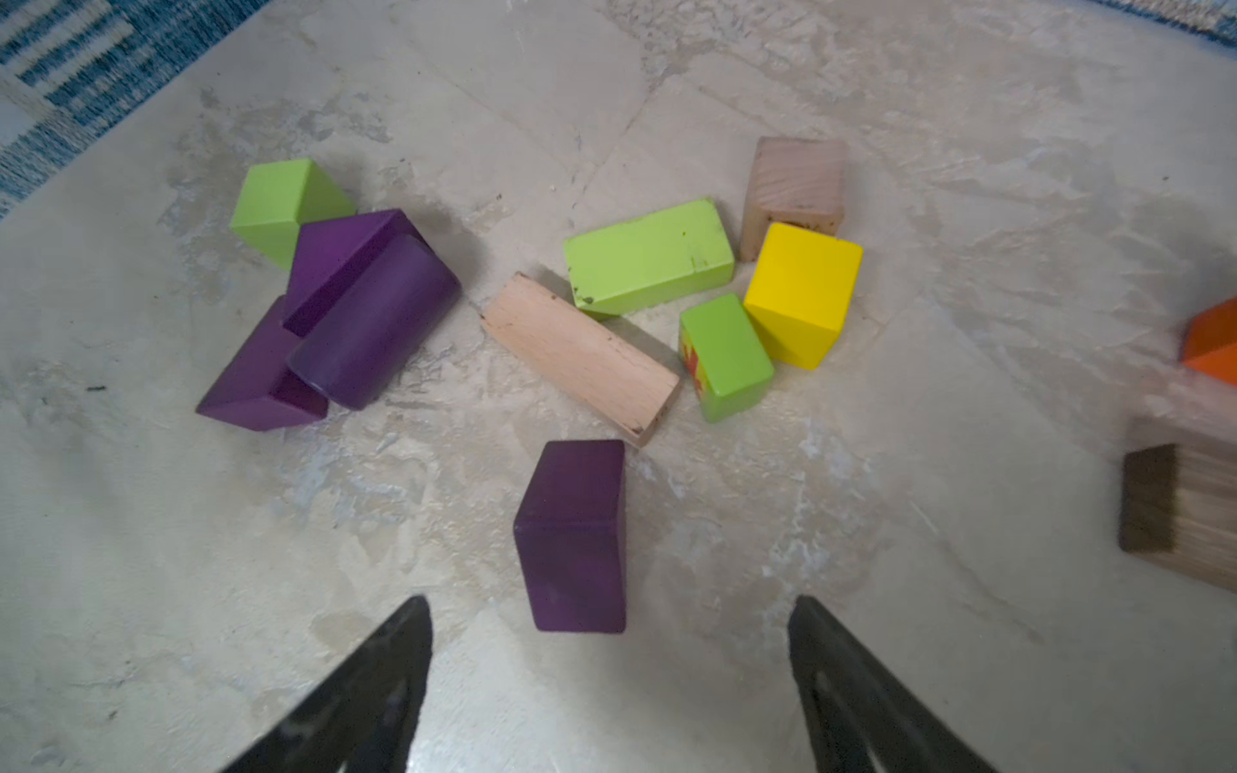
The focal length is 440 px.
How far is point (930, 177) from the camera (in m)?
0.18
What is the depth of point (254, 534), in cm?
16.1
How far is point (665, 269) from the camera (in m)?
0.16
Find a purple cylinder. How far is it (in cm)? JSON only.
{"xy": [380, 320], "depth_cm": 15.5}
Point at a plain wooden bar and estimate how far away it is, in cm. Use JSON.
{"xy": [586, 361], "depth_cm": 15.2}
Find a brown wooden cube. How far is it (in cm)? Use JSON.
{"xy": [796, 167], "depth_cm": 14.8}
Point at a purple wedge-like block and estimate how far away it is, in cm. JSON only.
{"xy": [569, 519], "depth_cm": 12.1}
